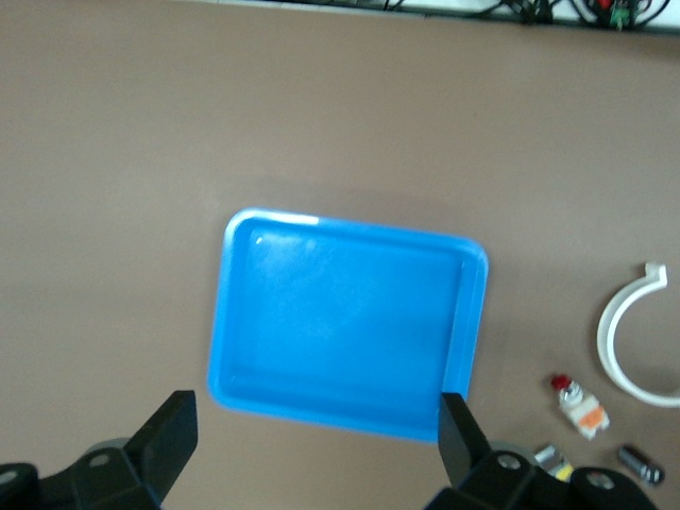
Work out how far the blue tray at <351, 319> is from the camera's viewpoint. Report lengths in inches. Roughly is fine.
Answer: about 22in
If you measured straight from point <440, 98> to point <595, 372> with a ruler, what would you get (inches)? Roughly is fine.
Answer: about 16in
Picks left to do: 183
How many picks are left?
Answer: There are 183 picks left.
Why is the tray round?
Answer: It isn't; it's rectangular with rounded corners.
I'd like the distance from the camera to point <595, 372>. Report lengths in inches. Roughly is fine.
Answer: about 21in
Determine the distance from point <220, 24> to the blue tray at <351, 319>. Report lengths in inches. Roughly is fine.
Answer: about 17in
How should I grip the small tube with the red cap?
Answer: Gently, around its body, without squeezing hard.
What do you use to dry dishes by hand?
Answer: A dish towel.
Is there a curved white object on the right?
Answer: Yes, there is.
